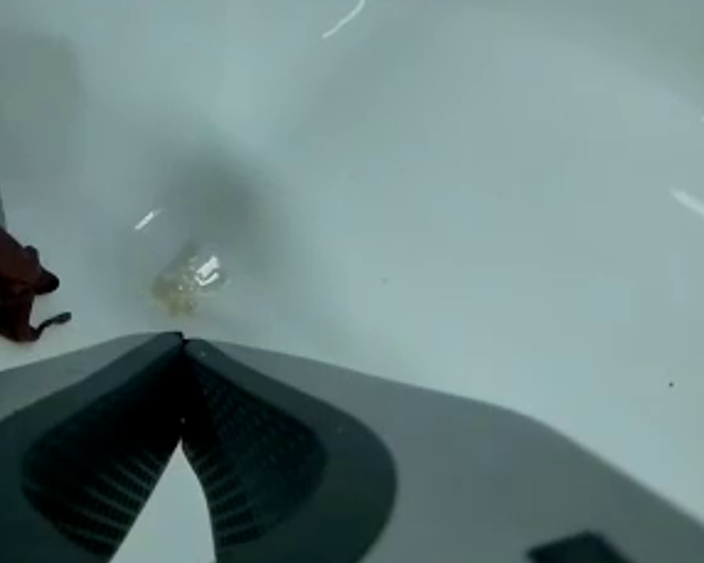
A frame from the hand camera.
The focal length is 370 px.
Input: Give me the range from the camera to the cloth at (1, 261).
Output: Around 14.1 centimeters
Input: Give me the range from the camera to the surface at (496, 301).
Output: Around 26.5 centimeters
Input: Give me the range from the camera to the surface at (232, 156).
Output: Around 28.3 centimeters
